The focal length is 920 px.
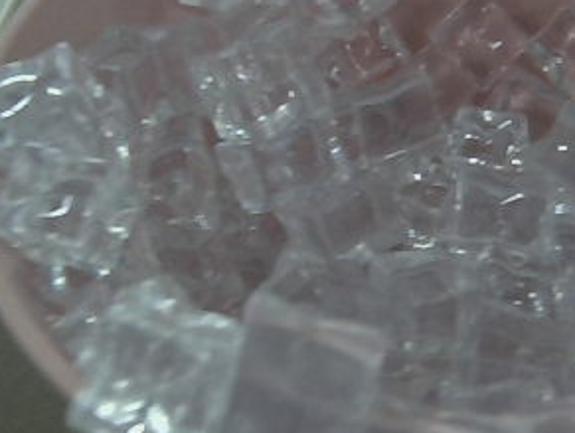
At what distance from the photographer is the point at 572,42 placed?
9.86 inches

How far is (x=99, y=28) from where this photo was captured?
0.721ft

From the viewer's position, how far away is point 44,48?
0.204 meters

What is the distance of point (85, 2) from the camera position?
217 mm

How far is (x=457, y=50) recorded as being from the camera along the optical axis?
25.6cm

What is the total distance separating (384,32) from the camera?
0.250 meters

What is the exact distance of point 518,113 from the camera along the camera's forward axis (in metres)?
0.244
